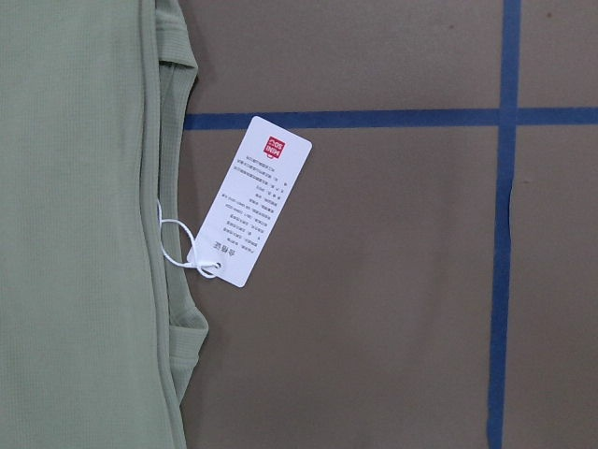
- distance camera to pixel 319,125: 25.9 centimeters.
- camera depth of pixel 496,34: 24.8 centimeters.
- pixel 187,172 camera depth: 26.7 centimeters.
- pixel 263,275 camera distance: 26.8 centimeters.
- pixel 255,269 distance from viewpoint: 26.8 centimeters.
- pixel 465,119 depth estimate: 25.3 centimeters.
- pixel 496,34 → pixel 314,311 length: 19.5 centimeters.
